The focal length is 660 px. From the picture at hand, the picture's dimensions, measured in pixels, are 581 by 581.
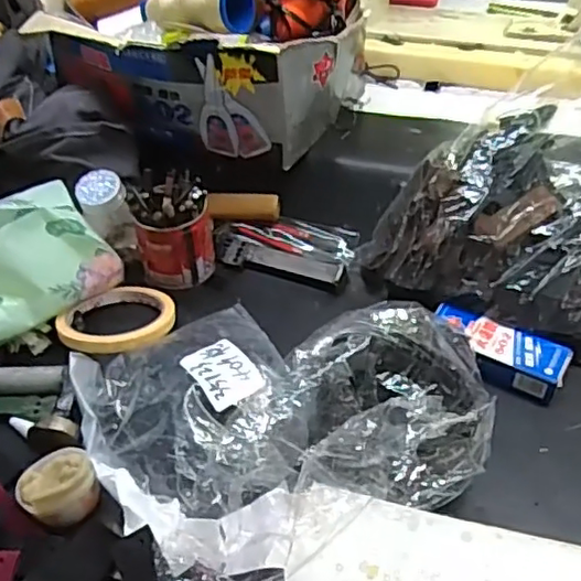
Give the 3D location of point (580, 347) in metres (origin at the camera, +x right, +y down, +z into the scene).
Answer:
(0.221, 0.044, 0.504)

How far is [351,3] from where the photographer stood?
0.643 m

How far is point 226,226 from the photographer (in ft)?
2.021

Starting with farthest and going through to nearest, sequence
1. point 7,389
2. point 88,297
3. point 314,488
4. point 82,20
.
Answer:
point 82,20 → point 88,297 → point 7,389 → point 314,488

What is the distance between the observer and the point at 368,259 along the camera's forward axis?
1.888 ft

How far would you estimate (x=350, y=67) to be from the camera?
2.181 feet

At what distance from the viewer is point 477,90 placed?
0.709m

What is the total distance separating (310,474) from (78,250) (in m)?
0.277

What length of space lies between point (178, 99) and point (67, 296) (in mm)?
191

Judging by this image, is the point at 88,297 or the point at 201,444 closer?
the point at 201,444

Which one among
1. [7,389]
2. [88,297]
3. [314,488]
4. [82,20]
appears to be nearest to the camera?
[314,488]

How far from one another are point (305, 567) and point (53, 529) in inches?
6.56

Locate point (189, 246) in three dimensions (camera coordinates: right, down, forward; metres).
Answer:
(-0.086, -0.037, 0.559)

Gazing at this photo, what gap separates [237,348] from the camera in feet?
1.546

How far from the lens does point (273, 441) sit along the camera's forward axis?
0.405 metres

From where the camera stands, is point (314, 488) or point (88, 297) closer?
point (314, 488)

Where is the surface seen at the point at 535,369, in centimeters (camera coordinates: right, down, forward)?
(17.9, 5.8, 48.1)

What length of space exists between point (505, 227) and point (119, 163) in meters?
0.338

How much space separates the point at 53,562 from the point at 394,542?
0.195 metres

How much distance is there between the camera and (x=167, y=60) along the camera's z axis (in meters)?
0.549

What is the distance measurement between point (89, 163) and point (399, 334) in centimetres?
32.3

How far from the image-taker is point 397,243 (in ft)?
1.816

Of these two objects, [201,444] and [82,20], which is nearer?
[201,444]
